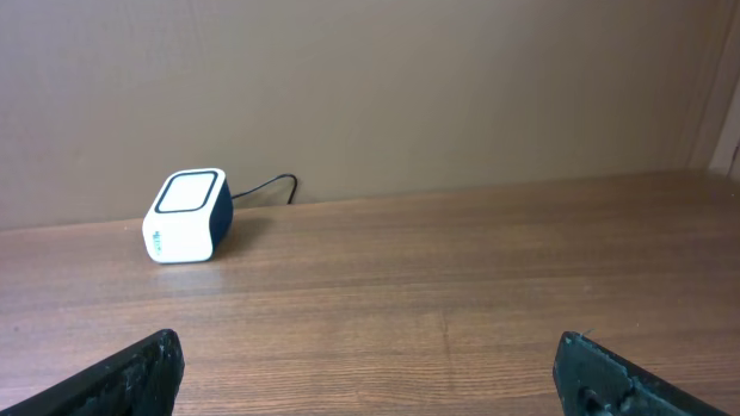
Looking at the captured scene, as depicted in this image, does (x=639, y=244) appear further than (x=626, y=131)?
No

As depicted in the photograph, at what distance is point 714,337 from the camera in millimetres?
319

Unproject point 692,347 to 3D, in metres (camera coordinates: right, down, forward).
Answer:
(0.262, 0.113, 0.312)

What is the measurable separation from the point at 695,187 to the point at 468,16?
41.9 centimetres

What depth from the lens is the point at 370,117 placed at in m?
0.588

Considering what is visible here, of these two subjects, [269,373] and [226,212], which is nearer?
[269,373]

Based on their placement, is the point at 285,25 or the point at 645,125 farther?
the point at 645,125

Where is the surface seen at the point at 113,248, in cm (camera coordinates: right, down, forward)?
(-36.9, 5.9, 55.3)

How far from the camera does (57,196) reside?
2.098 ft

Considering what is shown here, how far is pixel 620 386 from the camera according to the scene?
0.233 feet

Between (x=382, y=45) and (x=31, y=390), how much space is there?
0.539 metres

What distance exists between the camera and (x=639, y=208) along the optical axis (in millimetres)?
527

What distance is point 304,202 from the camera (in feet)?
2.118

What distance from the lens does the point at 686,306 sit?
0.353 m

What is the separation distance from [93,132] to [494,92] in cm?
61.7

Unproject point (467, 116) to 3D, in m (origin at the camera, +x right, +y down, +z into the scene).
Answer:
(0.148, -0.140, 0.588)

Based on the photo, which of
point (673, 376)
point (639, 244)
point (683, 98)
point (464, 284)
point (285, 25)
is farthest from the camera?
point (683, 98)

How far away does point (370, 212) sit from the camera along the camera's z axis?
0.587 meters

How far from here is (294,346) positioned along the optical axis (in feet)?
1.152

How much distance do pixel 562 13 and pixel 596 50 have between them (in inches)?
2.94

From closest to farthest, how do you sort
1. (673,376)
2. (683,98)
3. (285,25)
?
(673,376) → (285,25) → (683,98)

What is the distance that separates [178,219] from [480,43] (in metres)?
0.471

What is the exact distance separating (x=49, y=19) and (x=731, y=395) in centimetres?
84.0
